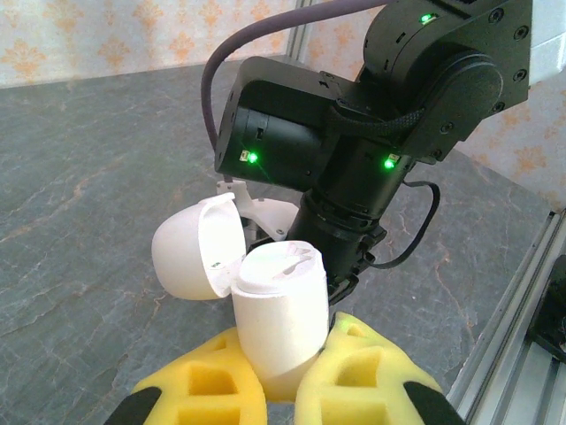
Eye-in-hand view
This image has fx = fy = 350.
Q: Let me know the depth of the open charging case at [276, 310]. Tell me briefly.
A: Depth: 0.067 m.
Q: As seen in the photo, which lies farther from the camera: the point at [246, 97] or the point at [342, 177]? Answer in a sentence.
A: The point at [342, 177] is further away.
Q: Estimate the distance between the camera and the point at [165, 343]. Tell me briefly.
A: Estimated at 0.299 m.
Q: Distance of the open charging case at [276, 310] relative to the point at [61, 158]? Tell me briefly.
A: About 0.474 m apart.
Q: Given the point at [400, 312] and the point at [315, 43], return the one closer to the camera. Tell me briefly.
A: the point at [400, 312]
